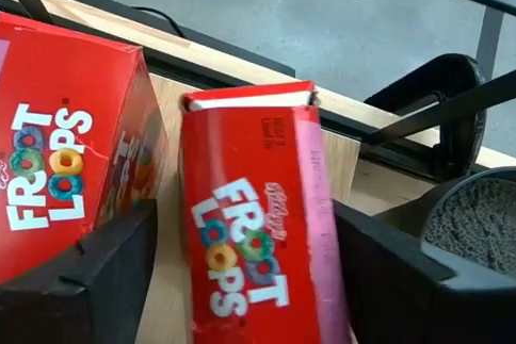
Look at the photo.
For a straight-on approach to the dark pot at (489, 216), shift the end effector 13 cm to the right and 4 cm down.
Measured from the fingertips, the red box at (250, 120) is 4 cm away.
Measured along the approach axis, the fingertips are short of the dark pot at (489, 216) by 6 cm.
